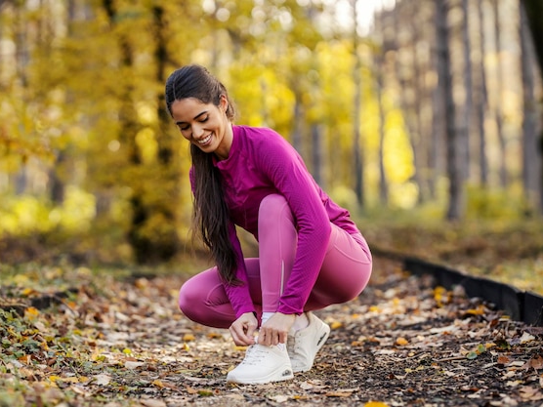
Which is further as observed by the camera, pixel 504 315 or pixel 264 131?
pixel 504 315

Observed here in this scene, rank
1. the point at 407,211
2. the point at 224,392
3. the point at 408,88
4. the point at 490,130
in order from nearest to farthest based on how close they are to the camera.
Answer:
the point at 224,392, the point at 407,211, the point at 408,88, the point at 490,130

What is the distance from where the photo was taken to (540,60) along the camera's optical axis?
32.1 feet

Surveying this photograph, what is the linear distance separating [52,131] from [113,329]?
340 cm

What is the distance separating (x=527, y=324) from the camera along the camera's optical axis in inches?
157

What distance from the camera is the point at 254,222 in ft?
12.5

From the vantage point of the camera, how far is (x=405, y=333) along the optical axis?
15.5 feet

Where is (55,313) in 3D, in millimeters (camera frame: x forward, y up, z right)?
(4857, -775, -1519)

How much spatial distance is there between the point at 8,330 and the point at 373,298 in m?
3.80

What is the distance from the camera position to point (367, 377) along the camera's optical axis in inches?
139

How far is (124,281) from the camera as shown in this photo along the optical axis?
7404 mm

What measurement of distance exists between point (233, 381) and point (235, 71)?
825 centimetres

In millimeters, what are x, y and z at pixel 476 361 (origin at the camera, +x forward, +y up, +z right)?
(3557, -811, 1049)

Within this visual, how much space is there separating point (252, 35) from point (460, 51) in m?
25.7

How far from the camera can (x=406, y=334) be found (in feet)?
15.4

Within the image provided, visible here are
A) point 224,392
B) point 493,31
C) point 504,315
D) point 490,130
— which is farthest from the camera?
point 490,130

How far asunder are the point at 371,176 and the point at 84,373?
147 feet

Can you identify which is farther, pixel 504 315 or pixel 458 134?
pixel 458 134

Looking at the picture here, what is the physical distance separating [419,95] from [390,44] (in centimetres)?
323

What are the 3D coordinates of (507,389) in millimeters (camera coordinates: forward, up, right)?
(2952, -794, 1003)

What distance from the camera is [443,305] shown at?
5471 millimetres

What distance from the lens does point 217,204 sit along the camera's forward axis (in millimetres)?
3704

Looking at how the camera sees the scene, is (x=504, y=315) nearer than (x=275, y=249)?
No
